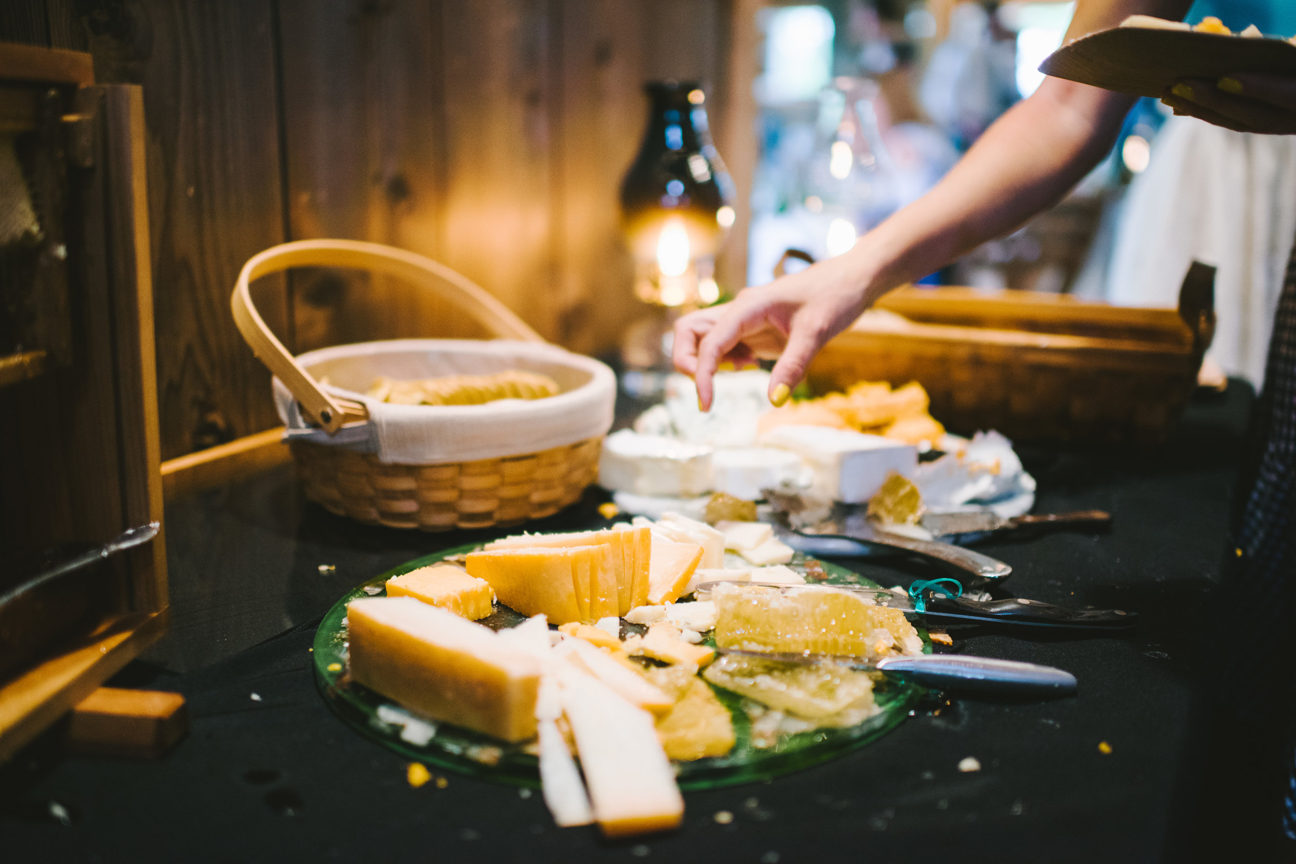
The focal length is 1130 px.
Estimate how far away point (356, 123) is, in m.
1.09
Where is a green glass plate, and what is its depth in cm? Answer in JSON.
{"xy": [526, 768], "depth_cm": 51.7}
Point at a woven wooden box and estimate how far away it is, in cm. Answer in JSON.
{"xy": [1033, 360], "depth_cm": 106.3}
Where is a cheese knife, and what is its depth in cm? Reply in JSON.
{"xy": [967, 608], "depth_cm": 66.2}
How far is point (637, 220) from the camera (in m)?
1.40
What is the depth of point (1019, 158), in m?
0.89
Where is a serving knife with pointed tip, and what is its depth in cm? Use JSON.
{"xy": [947, 671], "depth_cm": 58.2}
